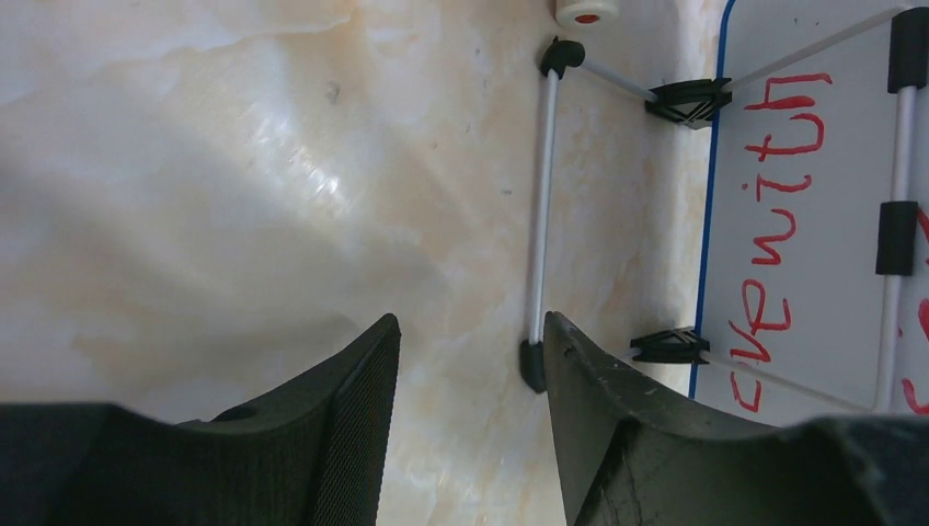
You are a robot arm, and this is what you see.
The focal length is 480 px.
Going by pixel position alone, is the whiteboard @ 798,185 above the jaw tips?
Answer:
yes
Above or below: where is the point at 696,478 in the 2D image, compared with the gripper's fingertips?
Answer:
below
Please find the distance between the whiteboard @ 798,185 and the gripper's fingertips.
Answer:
0.173 m
